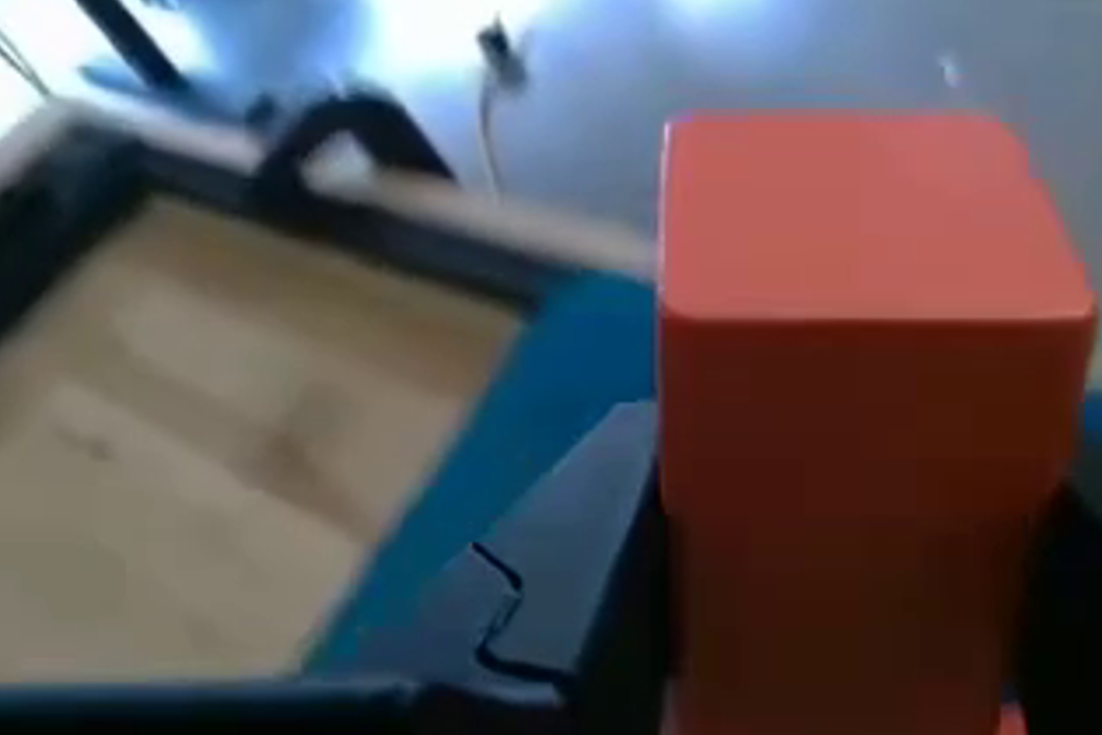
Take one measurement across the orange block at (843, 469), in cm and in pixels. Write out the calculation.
Actual span ≈ 2.9 cm
Edges: (662, 469), (1065, 469)
Span in pixels = 1065 - 662 = 403 px
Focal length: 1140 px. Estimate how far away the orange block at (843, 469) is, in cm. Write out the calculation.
Depth = focal length · actual span / span in pixels = 1140 · 2.9 / 403 = 8.2 cm
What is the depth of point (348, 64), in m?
2.323
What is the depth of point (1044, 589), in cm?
8.3
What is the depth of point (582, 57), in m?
2.085
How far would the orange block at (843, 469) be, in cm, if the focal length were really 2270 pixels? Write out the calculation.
Depth = focal length · actual span / span in pixels = 2270 · 2.9 / 403 = 16.3 cm
